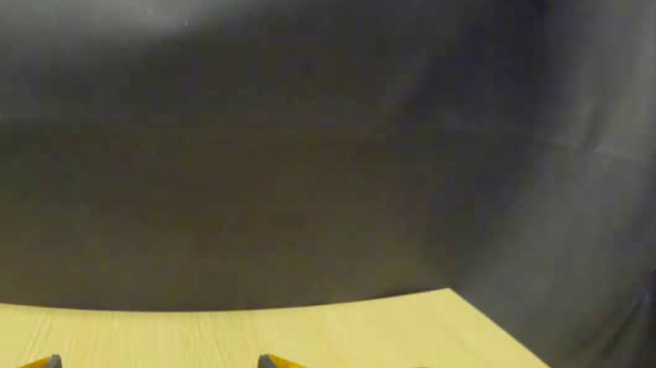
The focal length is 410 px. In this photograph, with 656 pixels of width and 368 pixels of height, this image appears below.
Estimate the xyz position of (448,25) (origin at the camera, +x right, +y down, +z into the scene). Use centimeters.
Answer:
(10.5, -13.1, 27.2)

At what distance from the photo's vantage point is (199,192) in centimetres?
25.1

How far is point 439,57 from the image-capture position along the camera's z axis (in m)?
0.279

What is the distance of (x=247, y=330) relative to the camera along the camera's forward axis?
0.300 m

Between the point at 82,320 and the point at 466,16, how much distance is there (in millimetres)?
413

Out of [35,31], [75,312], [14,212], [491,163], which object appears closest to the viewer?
[35,31]

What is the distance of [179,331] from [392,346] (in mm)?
182

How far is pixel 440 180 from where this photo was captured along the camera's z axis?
13.06 inches

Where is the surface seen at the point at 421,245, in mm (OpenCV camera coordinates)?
(92, 63, 365)

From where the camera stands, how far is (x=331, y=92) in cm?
25.6

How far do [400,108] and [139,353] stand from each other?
0.275m

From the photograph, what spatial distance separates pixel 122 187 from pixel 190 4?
0.459 ft

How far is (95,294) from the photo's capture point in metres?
0.258

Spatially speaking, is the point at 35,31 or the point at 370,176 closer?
the point at 35,31

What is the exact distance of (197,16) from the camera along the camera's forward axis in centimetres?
20.3

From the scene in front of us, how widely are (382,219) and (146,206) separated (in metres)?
0.189

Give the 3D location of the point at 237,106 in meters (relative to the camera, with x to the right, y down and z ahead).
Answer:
(-0.054, -0.054, 0.235)

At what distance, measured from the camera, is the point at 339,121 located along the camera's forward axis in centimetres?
26.8

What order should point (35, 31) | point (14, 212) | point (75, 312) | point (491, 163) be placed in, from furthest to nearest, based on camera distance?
point (491, 163) → point (75, 312) → point (14, 212) → point (35, 31)

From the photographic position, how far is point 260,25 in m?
0.220

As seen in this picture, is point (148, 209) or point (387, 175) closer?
point (148, 209)

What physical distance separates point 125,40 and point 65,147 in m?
0.085

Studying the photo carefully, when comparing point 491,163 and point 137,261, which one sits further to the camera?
point 491,163
